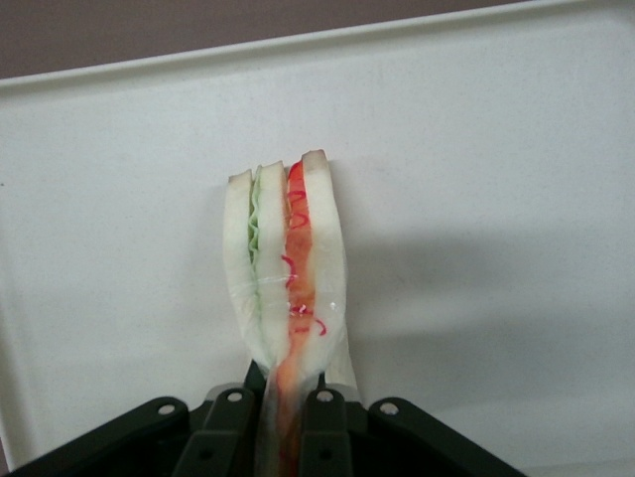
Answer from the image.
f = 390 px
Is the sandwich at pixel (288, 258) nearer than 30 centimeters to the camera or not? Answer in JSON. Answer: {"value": true}
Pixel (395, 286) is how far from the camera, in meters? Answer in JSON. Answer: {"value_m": 0.208}
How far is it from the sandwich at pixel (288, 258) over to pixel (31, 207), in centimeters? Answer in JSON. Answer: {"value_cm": 16.1}
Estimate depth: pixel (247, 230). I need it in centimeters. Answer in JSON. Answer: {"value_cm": 14.8}
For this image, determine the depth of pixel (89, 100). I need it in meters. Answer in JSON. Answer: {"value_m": 0.199}
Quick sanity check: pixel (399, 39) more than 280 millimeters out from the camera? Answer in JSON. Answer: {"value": false}
